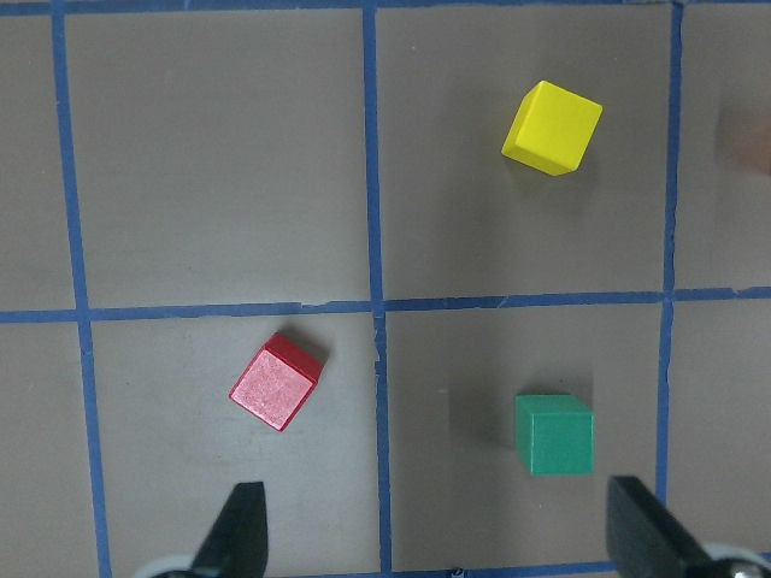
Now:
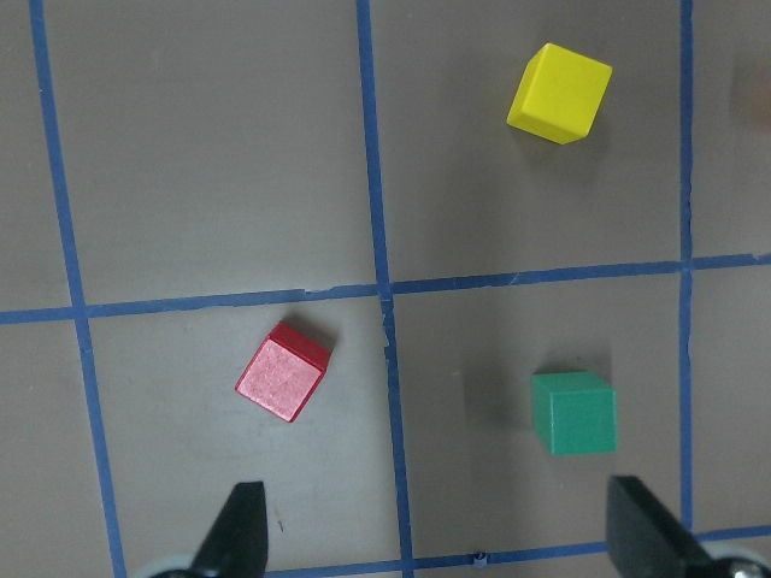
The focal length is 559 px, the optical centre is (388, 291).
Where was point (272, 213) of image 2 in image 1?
[273, 229]
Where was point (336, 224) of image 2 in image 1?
[334, 242]
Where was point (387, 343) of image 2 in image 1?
[378, 358]
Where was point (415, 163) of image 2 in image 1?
[412, 187]
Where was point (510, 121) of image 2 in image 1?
[504, 151]
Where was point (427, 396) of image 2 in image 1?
[414, 412]
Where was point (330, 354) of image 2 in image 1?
[322, 367]
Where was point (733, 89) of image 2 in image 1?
[717, 131]
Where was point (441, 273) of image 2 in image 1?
[433, 294]
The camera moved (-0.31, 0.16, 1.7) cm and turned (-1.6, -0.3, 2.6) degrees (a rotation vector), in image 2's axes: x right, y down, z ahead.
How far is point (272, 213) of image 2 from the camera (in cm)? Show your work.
Same point in image 1: (273, 229)
Lens distortion: small
With the camera's turn undone = (273, 229) rotated by (1.6, 0.3, -2.6) degrees = (273, 218)
Shift in y = 218 − 213 = 5 px, too small to triangulate
Depth by eye ≈ 43.0 cm
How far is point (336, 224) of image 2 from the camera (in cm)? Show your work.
Same point in image 1: (334, 242)
Lens distortion: small
With the camera's turn undone = (334, 242) rotated by (1.6, 0.3, -2.6) degrees = (334, 229)
Shift in y = 229 − 224 = 5 px, too small to triangulate
Depth by eye ≈ 43.2 cm
